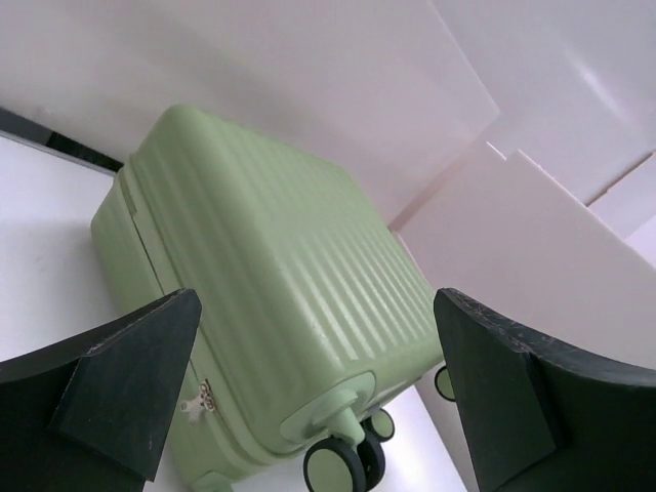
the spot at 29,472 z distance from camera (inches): 3
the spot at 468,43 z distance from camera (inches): 32
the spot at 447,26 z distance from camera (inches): 30
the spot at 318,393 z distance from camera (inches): 13
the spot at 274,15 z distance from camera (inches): 25
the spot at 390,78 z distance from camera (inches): 32
